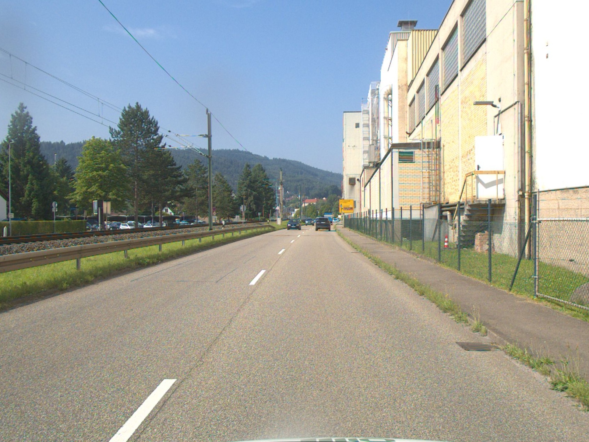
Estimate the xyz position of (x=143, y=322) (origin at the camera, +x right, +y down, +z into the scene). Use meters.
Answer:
(-2.24, 1.45, 8.96)

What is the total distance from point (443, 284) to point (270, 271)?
584cm

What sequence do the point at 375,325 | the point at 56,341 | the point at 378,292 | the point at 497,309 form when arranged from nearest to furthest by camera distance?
the point at 56,341
the point at 375,325
the point at 497,309
the point at 378,292

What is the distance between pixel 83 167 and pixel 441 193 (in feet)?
183

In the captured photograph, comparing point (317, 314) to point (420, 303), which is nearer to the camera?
point (317, 314)

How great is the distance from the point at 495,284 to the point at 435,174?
1953cm

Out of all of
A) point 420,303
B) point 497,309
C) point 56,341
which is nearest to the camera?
point 56,341

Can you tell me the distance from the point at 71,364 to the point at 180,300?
4991 mm

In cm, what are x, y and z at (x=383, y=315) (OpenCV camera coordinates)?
(149, 149, 987)

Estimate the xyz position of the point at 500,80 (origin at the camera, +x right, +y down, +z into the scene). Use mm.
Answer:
(6981, -4550, 19908)

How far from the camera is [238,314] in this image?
32.2 feet

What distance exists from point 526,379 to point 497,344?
1765 mm

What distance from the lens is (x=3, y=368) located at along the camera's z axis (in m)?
6.27

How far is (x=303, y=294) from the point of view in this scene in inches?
486

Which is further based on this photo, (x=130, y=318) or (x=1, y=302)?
(x=1, y=302)

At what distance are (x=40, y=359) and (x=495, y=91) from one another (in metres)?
18.0

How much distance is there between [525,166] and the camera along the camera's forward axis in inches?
704

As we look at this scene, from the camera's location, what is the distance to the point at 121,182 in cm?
7772

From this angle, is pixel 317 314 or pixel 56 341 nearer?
pixel 56 341

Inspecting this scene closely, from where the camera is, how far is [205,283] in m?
14.5

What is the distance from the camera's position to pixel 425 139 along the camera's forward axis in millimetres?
37709

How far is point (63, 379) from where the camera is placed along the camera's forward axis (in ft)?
19.1

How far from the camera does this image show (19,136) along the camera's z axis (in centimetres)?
6712
